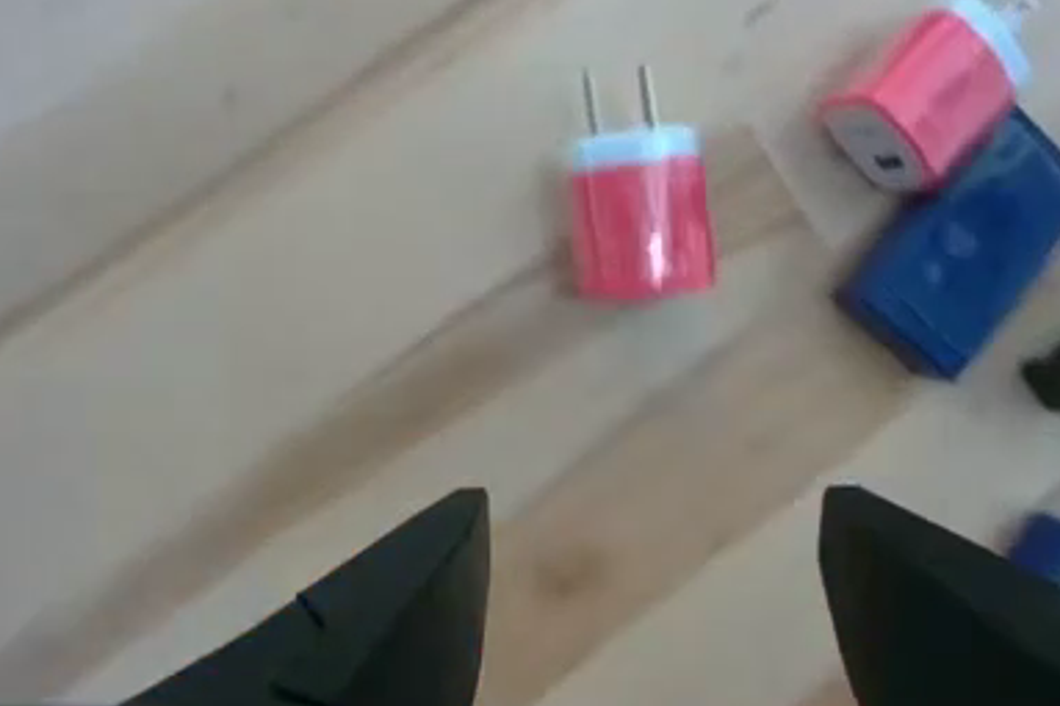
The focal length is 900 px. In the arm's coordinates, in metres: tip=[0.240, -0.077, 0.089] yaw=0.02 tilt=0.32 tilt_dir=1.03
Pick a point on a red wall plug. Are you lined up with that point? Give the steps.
Red wall plug: pixel (640, 209)
Spot straight below the gripper: (549, 412)
Offset right in the image ≈ 0.015 m
Offset up in the image ≈ 0.045 m
Image right, in the arm's axes = (cos(yaw), sin(yaw)) = (cos(0.02), sin(0.02)) = (1.000, 0.020)
Image up, in the arm's axes = (-sin(yaw), cos(yaw)) = (-0.020, 1.000)
Move = offset right × image right + offset up × image up = 0.015 × (1.000, 0.020) + 0.045 × (-0.020, 1.000) = (0.014, 0.045) m
Goal = tip + move = (0.240, -0.077) + (0.014, 0.045) = (0.254, -0.032) m
Distance to move = √(0.014² + 0.045²) = 0.047 m
Lined up (within 0.02 m)? 0.047 ≥ 0.02, so no
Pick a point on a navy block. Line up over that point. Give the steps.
Navy block: pixel (967, 242)
Spot straight below the gripper: (549, 412)
Offset right in the image ≈ 0.095 m
Offset up in the image ≈ 0.039 m
Image right, in the arm's axes = (cos(yaw), sin(yaw)) = (cos(0.02), sin(0.02)) = (1.000, 0.020)
Image up, in the arm's axes = (-sin(yaw), cos(yaw)) = (-0.020, 1.000)
Move = offset right × image right + offset up × image up = 0.095 × (1.000, 0.020) + 0.039 × (-0.020, 1.000) = (0.094, 0.041) m
Goal = tip + move = (0.240, -0.077) + (0.094, 0.041) = (0.334, -0.036) m
Distance to move = √(0.094² + 0.041²) = 0.103 m
Already lined up (within 0.02 m)? 0.103 ≥ 0.02, so no
